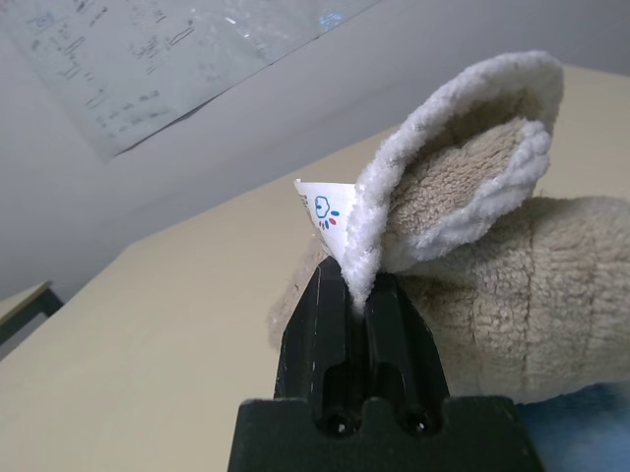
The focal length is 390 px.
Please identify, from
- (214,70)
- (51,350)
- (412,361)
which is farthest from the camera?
(214,70)

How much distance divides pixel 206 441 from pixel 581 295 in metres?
0.304

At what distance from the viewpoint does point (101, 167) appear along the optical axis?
1.313 meters

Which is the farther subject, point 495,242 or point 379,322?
point 495,242

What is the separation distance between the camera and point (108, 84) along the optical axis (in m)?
1.165

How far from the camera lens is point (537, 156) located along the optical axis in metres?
0.100

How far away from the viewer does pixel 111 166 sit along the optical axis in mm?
1306

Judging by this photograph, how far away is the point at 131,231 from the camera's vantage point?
4.715ft

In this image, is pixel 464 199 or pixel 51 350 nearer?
pixel 464 199

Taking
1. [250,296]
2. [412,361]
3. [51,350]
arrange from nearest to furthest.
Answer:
[412,361] < [250,296] < [51,350]

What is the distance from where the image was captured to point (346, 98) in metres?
1.122

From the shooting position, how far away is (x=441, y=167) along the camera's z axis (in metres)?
0.108

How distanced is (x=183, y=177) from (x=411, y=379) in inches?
52.06

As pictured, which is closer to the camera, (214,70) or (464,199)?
(464,199)

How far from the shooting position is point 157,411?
0.388m

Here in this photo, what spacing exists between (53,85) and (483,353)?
1439mm

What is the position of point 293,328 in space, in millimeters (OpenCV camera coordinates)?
(-4, 23, 97)

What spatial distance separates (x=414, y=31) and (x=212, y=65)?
571mm

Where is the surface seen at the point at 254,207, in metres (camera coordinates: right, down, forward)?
(-0.130, -0.067, 0.942)

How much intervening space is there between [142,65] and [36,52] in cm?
32.0

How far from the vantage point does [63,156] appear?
1.307m

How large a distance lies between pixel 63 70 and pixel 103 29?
0.194 meters

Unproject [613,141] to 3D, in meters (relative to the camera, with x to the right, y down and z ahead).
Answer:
(0.359, -0.111, 0.448)
